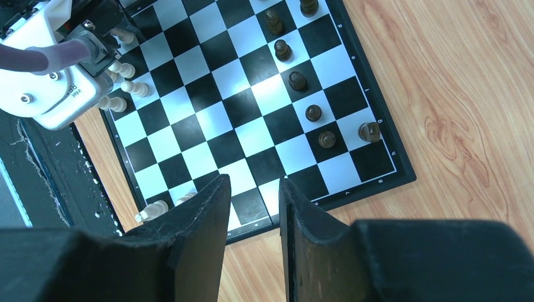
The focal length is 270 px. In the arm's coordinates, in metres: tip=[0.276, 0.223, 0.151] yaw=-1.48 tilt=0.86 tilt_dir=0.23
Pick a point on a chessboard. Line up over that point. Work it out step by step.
Chessboard: pixel (228, 121)
Spot straight below the gripper: (280, 163)
Error right in the picture ≈ -0.052 m
Error up in the picture ≈ 0.043 m
Picture right, in the arm's axes = (cos(yaw), sin(yaw)) = (cos(-1.48), sin(-1.48)) = (0.091, -0.996)
Picture up, in the arm's axes = (-sin(yaw), cos(yaw)) = (0.996, 0.091)
Move = error right · picture right + error up · picture up = -0.052 · (0.091, -0.996) + 0.043 · (0.996, 0.091) = (0.038, 0.056) m
New position = tip + move = (0.276, 0.223) + (0.038, 0.056) = (0.314, 0.279) m
Distance to move = √(0.038² + 0.056²) = 0.068 m
Lined up before the move (within 0.02 m)? 0.068 ≥ 0.02, so no
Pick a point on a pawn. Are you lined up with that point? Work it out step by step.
Pawn: pixel (136, 88)
Spot straight below the gripper: (280, 163)
Error right in the picture ≈ -0.148 m
Error up in the picture ≈ 0.079 m
Picture right, in the arm's axes = (cos(yaw), sin(yaw)) = (cos(-1.48), sin(-1.48)) = (0.091, -0.996)
Picture up, in the arm's axes = (-sin(yaw), cos(yaw)) = (0.996, 0.091)
Move = error right · picture right + error up · picture up = -0.148 · (0.091, -0.996) + 0.079 · (0.996, 0.091) = (0.065, 0.155) m
New position = tip + move = (0.276, 0.223) + (0.065, 0.155) = (0.341, 0.378) m
Distance to move = √(0.065² + 0.155²) = 0.168 m
Lined up (within 0.02 m)? 0.168 ≥ 0.02, so no
